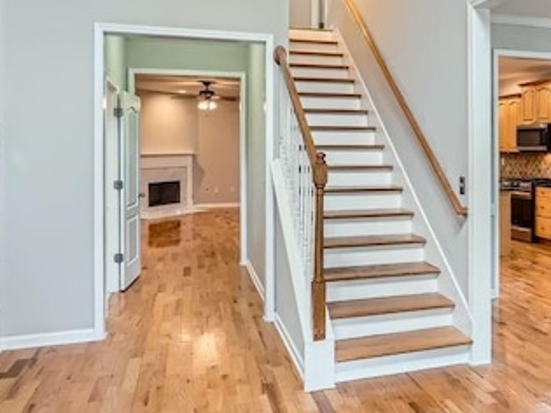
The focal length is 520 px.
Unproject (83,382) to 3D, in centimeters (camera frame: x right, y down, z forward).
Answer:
(-108, 99, 336)

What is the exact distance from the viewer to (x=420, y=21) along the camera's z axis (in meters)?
3.77

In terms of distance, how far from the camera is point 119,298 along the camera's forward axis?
503cm

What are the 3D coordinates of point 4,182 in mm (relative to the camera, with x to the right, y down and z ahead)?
(-1771, -187, 3781)

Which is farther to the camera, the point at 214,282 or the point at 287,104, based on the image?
the point at 214,282

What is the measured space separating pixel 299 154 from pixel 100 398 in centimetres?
181

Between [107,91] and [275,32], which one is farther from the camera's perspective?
[107,91]

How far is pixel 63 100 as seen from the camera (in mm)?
3786

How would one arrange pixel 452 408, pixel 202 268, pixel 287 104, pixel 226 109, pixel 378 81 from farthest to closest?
1. pixel 226 109
2. pixel 202 268
3. pixel 378 81
4. pixel 287 104
5. pixel 452 408

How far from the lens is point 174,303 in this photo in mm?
4822

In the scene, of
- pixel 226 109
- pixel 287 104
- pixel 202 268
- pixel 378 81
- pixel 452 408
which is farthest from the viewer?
pixel 226 109

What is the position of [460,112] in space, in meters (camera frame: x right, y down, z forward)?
(1.20, -0.61, 3.17)

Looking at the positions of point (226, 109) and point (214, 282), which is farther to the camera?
point (226, 109)

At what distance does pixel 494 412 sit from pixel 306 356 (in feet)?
3.39

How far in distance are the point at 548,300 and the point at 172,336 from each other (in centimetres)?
321

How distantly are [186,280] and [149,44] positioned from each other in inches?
102

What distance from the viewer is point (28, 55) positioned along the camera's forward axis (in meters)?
3.71

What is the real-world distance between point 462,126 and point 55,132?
2.77 m

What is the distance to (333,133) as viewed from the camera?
4694mm

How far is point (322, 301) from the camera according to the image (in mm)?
2968

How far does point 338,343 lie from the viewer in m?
3.22

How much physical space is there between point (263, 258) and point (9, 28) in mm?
2530

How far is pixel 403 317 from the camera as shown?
3.36 metres
